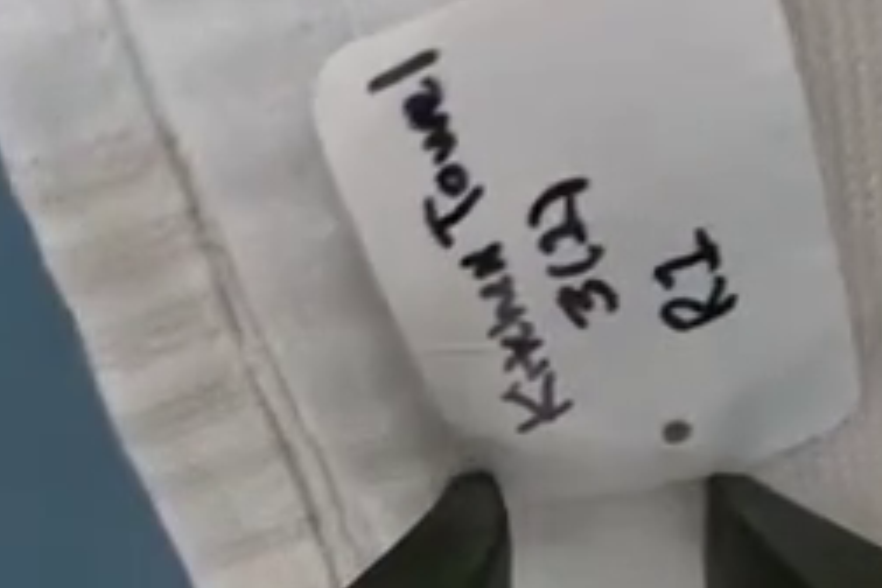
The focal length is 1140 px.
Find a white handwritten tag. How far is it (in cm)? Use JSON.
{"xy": [589, 197], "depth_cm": 10.0}
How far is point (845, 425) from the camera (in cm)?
11.4
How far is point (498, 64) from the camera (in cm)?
9.4
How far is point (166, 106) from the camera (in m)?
0.10
